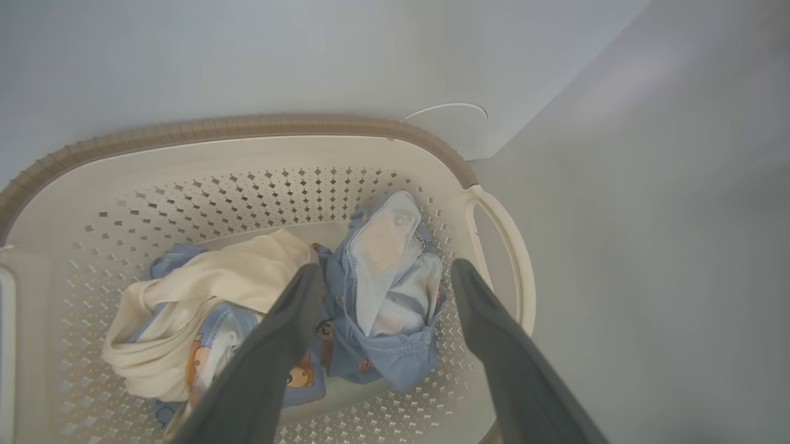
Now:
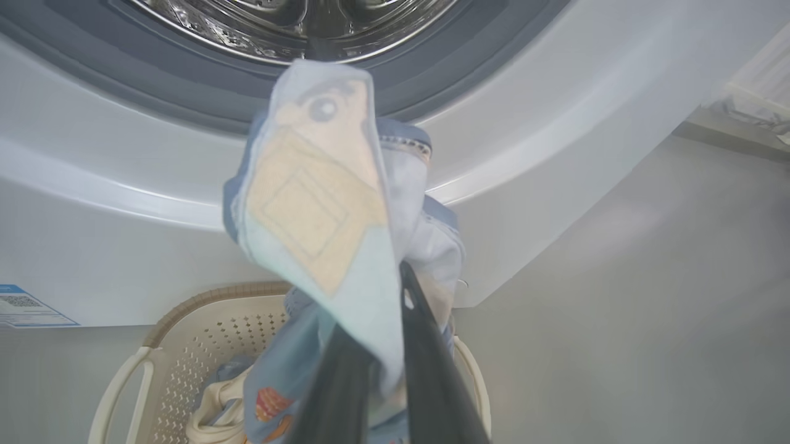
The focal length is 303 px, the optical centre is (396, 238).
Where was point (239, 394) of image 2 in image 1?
[173, 296]
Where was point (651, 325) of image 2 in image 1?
[708, 164]
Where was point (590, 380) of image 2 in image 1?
[634, 231]
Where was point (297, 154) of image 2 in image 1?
moved
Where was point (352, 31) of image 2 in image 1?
out of view
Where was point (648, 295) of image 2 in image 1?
[708, 129]
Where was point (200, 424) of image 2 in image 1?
[115, 342]
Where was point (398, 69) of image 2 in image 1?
out of view
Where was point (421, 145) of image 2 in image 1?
moved
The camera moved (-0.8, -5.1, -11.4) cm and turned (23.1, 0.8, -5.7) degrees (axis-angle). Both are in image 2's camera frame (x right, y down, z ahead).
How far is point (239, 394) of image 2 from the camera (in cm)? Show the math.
In image 1: (173, 296)
Lens distortion: small
With the camera's turn undone = (173, 296) rotated by (-23.1, -0.8, 5.7) degrees = (116, 414)
Shift in x = 116 − 239 = -123 px
Pixels from centre = 116 − 396 = -280 px
Depth = (focal length × move right − pixels from centre × move ahead) / shift = (303 × (-0.8) − (-280) × (-11.4)) / (-123) = (-242.4 − 3192) / (-123) = -3434.4 / (-123) = 27.9 cm
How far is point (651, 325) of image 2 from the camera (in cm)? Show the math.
In image 1: (708, 164)
Lens distortion: too large to triangulate
Estimated depth ≈ 60.1 cm
